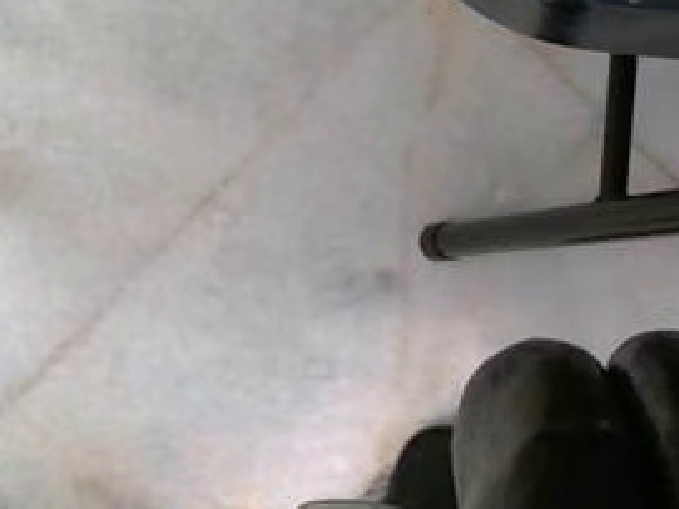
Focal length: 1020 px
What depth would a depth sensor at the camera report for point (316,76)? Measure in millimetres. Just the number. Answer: 640
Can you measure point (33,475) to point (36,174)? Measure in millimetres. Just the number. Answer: 185
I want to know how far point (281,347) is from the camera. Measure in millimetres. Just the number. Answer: 638
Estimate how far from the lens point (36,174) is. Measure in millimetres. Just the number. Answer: 661
